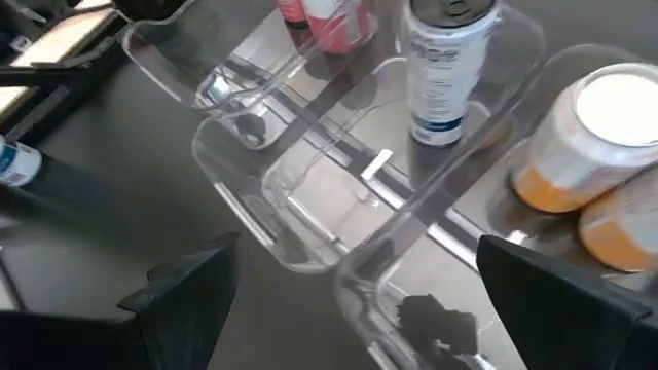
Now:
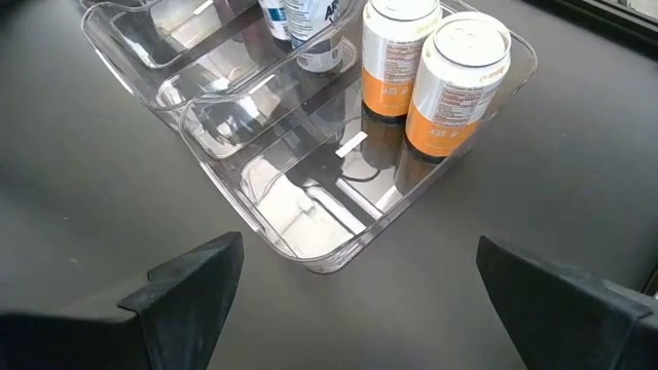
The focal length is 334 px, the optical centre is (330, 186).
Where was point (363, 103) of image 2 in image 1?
[515, 190]
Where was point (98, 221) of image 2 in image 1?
[226, 342]
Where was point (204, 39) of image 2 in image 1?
[302, 108]
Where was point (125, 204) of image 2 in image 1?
[251, 321]
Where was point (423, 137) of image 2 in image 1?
[623, 256]
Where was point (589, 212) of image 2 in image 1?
out of view
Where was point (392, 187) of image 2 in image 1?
hidden
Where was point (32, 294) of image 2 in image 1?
out of view
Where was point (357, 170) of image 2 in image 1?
hidden
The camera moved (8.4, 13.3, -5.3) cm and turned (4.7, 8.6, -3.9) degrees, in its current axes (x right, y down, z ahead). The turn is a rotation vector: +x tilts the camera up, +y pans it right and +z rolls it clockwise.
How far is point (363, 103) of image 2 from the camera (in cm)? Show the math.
Same point in image 1: (515, 190)
Lens distortion: small
Without the rotation = (515, 190) rotated by (-4.7, -8.6, 3.9) degrees = (453, 227)
Shift in y = 227 - 103 = 124 px
Pixels from centre = 227 - 186 = 41 px
Depth = (focal length · move down - pixels from centre · move ahead) / shift = (334 · 13.3 - 41 · (-5.3)) / 124 = (4442.2 - (-217.3)) / 124 = 4659.5 / 124 = 37.6 cm
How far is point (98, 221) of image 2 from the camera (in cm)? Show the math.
Same point in image 1: (226, 342)
Lens distortion: small
Without the rotation = (226, 342) rotated by (-4.7, -8.6, 3.9) degrees = (149, 378)
Shift in y = 378 - 221 = 157 px
Pixels from centre = 378 - 186 = 192 px
Depth = (focal length · move down - pixels from centre · move ahead) / shift = (334 · 13.3 - 192 · (-5.3)) / 157 = (4442.2 - (-1017.6)) / 157 = 5459.8 / 157 = 34.8 cm
